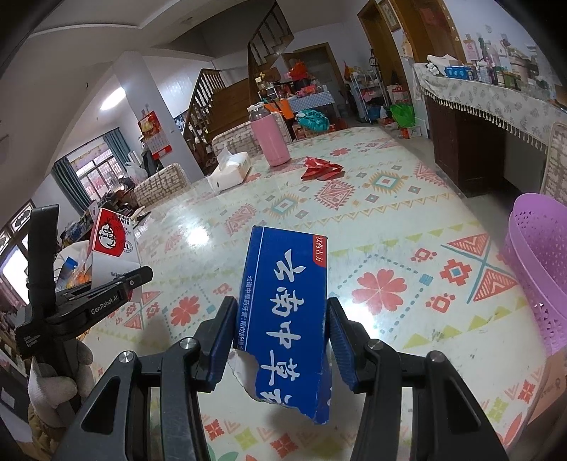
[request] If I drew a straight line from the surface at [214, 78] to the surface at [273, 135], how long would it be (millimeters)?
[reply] Roughly 5282 millimeters.
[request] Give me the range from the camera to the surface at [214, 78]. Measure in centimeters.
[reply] Roughly 393.9 centimeters.
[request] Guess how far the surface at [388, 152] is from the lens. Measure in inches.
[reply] Roughly 16.2 inches.
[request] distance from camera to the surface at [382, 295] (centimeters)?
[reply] Roughly 18.5 centimeters.
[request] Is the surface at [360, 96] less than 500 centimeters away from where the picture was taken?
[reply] Yes.
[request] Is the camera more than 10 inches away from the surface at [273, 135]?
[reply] Yes.
